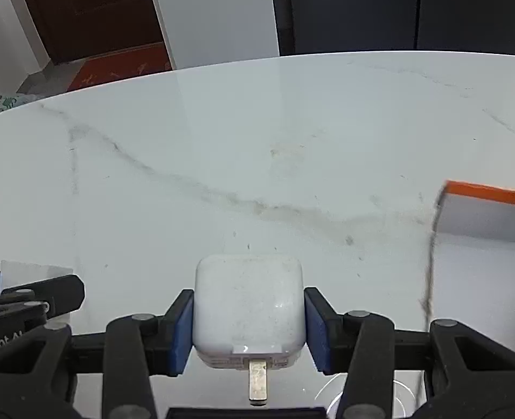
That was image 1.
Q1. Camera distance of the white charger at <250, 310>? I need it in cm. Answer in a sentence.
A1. Seen from the camera, the white charger at <250, 310> lies at a depth of 12.6 cm.

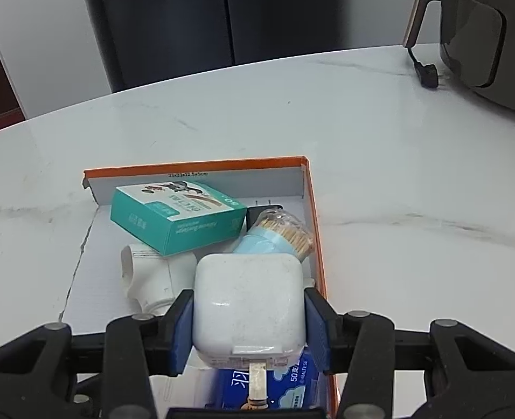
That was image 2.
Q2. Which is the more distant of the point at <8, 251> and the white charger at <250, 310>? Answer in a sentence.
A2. Given the point at <8, 251> and the white charger at <250, 310>, the farther one from the lens is the point at <8, 251>.

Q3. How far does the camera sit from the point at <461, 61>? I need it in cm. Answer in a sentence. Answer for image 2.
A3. In camera coordinates, the point at <461, 61> has a depth of 50.6 cm.

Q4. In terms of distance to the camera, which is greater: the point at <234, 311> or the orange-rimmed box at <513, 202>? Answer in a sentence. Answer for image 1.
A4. As for the point at <234, 311> and the orange-rimmed box at <513, 202>, the farther away is the orange-rimmed box at <513, 202>.

